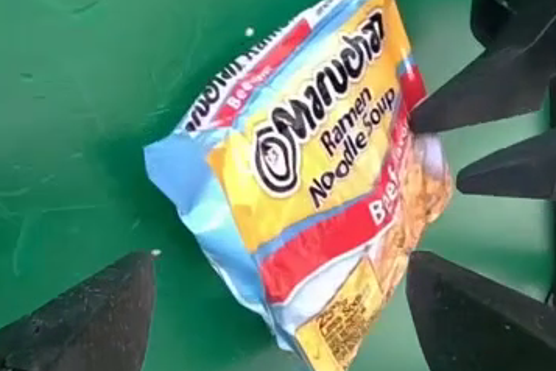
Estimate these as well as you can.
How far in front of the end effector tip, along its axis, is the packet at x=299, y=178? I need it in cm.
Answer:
4.9cm.
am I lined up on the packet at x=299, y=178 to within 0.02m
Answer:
Yes.
